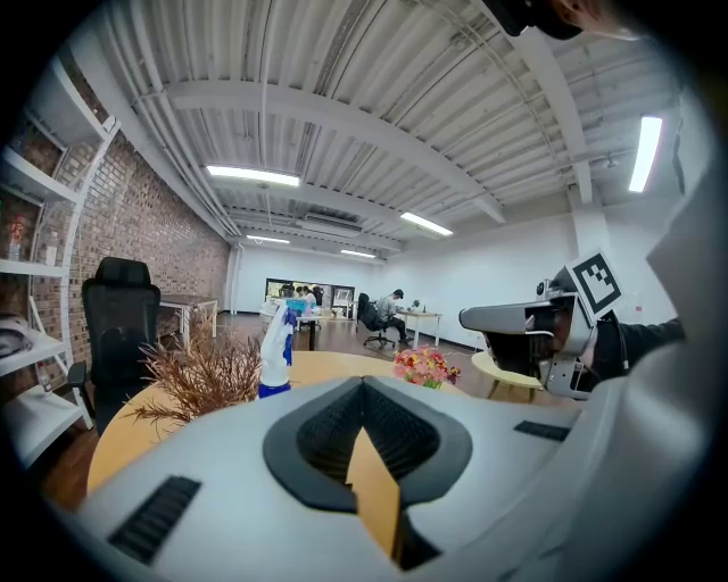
Relative to the camera, the spot at pixel (347, 171) sits at a depth of 2.31 meters.
The distance separating the spot at pixel (292, 139) and the spot at pixel (419, 274) is roughly 4.08 meters.
The spot at pixel (419, 274) lies at roughly 4.59 meters from the camera.
The spot at pixel (341, 307) lies at roughly 5.40 meters from the camera.
Comparing the spot at pixel (292, 139) with the spot at pixel (243, 255), the object at greater depth is the spot at pixel (243, 255).
The distance of the spot at pixel (347, 171) from the spot at pixel (415, 262) is about 3.12 meters.
